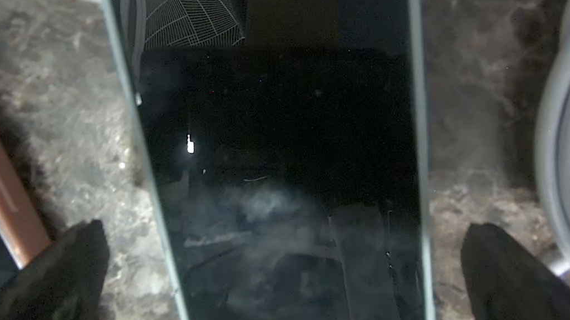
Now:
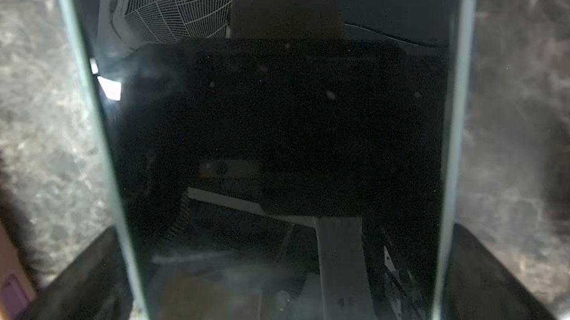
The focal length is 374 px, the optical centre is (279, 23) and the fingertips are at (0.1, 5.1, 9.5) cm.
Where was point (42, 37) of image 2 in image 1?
[71, 69]
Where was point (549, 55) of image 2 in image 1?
[475, 45]
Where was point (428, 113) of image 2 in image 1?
[396, 101]
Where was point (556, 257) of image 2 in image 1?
[517, 223]
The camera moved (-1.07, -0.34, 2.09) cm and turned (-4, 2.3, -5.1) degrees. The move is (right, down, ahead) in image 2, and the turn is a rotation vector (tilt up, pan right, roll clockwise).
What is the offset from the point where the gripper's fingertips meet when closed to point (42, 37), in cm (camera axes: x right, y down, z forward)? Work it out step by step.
Same point in image 1: (71, 69)
Lens distortion: small, but non-square pixels can throw off triangulation
Estimated depth: about 8.1 cm
Right of the camera = (x - centre x) * depth / focal length = (42 - 279) * 8.1 / 374 = -5.1 cm
Down from the camera = (y - centre y) * depth / focal length = (37 - 23) * 8.1 / 374 = 0.3 cm
From the fingertips = (right, down, depth) - fingertips = (-5.1, 0.3, 8.1) - (0.1, 5.1, 9.5) = (-5.2, -4.8, -1.4) cm
Would the fingertips close on that exact spot? no
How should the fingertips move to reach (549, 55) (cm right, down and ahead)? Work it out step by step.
Same point in image 1: (475, 45)
Lens distortion: small
With the camera's turn undone = (475, 45) rotated by (4, -2.3, 5.1) degrees = (454, 35)
Shift in x = 454 - 549 = -95 px
Pixels from centre = 454 - 279 = 175 px
Depth = (focal length * move right - pixels from centre * move ahead) / shift = (374 * (-1.07) - 175 * 2.09) / (-95) = (-400.18 - 365.75) / (-95) = -765.93 / (-95) = 8.1 cm
Right of the camera = (x - centre x) * depth / focal length = (549 - 279) * 8.1 / 374 = 5.8 cm
Down from the camera = (y - centre y) * depth / focal length = (55 - 23) * 8.1 / 374 = 0.7 cm
From the fingertips = (right, down, depth) - fingertips = (5.8, 0.7, 8.1) - (0.1, 5.1, 9.5) = (5.7, -4.4, -1.4) cm
Would the fingertips close on that exact spot? no
